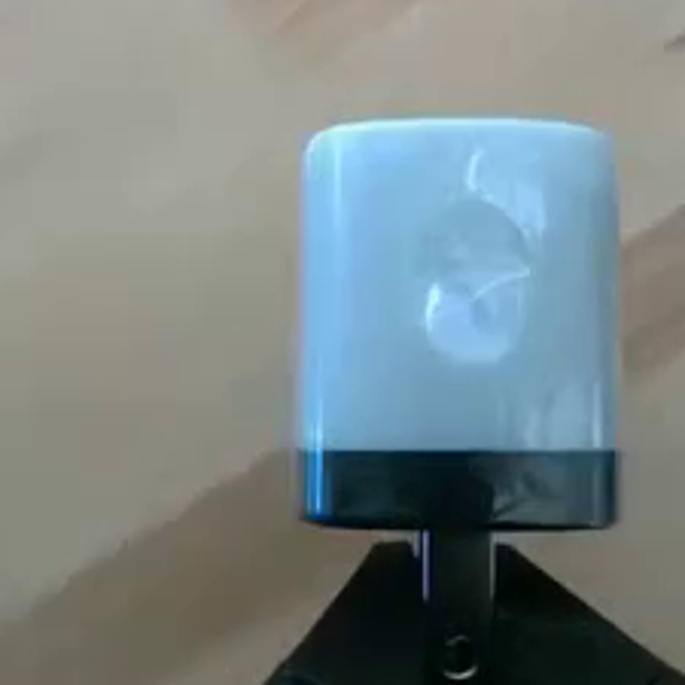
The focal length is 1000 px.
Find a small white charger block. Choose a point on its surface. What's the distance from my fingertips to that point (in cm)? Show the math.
Where the fingertips would meet: at (464, 597), depth ≈ 10.9 cm
Small white charger block: at (464, 235), depth ≈ 8.9 cm
Forward = object depth − fingertip depth = 8.9 − 10.9 = -2.0 cm
Right of the fingertips ≈ -0.2 cm
Down from the fingertips ≈ -3.6 cm
Total distance = √(forward² + right² + down²) = √((-2.0)² + (-0.2)² + (-3.6)²) = 4.1 cm
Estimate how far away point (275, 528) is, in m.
0.14
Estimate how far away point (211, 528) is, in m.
0.14
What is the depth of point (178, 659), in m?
0.14
